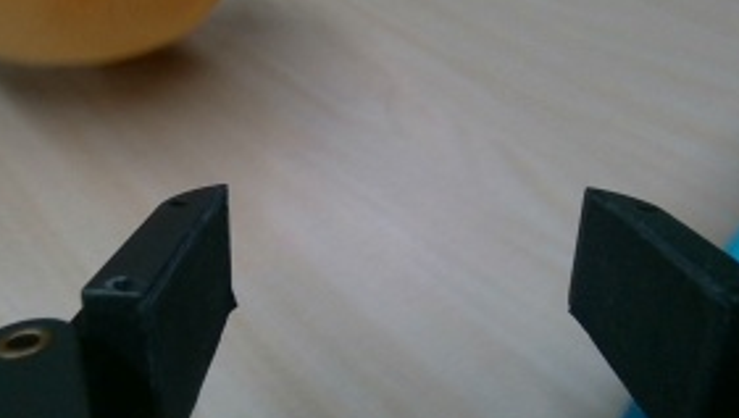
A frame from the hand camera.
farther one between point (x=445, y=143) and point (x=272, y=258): Point (x=445, y=143).
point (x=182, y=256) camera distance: 75 mm.
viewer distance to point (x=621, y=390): 170 mm.
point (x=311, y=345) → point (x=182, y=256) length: 109 mm.
